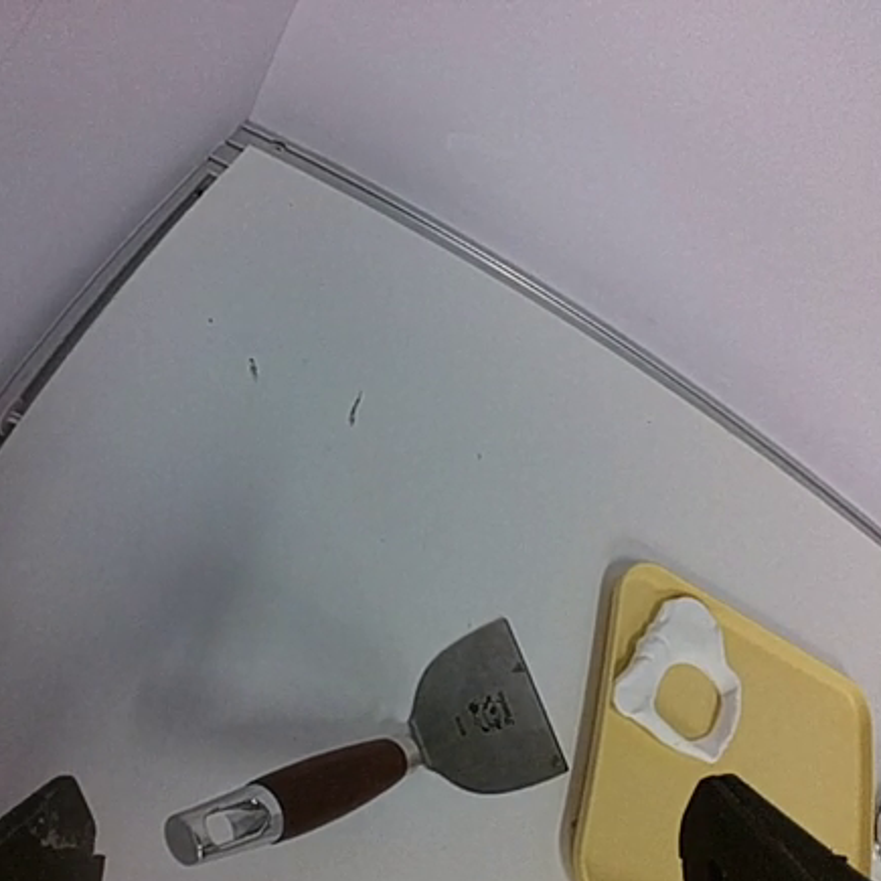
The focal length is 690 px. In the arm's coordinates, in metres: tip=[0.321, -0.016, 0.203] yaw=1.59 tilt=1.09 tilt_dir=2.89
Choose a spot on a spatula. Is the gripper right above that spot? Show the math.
Spatula: at (478, 724)
Spot straight below the gripper: (174, 841)
Gap right in the picture ≈ 0.145 m
Gap up in the picture ≈ 0.067 m
Picture right, in the arm's axes = (cos(yaw), sin(yaw)) = (cos(1.59), sin(1.59)) = (-0.019, 1.000)
Picture up, in the arm's axes = (-sin(yaw), cos(yaw)) = (-1.000, -0.019)
Move = gap right × picture right + gap up × picture up = 0.145 × (-0.019, 1.000) + 0.067 × (-1.000, -0.019) = (-0.070, 0.144) m
Goal = tip + move = (0.321, -0.016) + (-0.070, 0.144) = (0.251, 0.128) m
Distance to move = √((-0.070)² + 0.144²) = 0.160 m
Lined up (within 0.02 m)? 0.160 ≥ 0.02, so no
